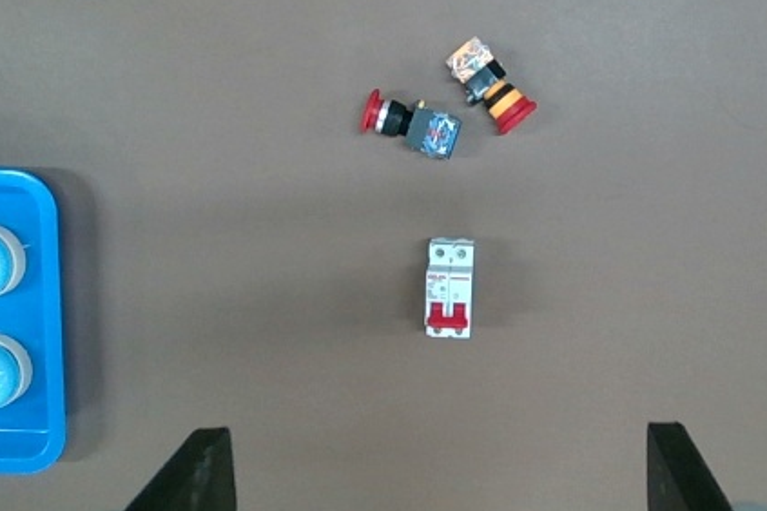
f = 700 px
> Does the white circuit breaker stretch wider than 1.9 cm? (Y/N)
Y
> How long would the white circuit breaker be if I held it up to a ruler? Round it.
8 cm
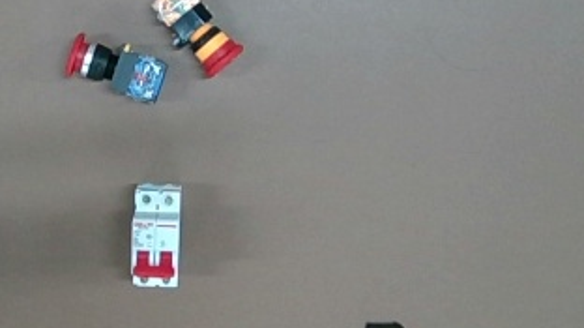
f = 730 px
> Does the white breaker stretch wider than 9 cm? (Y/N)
N
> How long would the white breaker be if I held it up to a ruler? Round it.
8 cm
